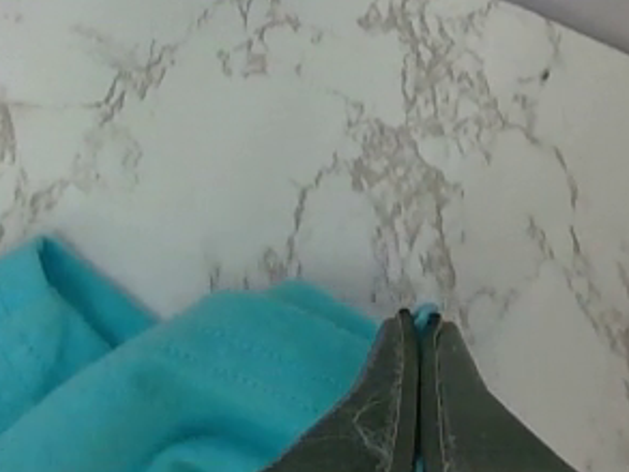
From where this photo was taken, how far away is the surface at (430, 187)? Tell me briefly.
8.5 inches from the camera.
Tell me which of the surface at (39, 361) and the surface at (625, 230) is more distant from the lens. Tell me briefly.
Farther: the surface at (625, 230)
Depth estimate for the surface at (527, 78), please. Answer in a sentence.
The camera is 8.8 inches from the surface at (527, 78).
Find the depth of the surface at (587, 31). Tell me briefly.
Roughly 9.1 inches from the viewpoint.
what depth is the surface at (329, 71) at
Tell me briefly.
Looks like 8.5 inches.
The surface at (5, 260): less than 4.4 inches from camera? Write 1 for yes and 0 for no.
0
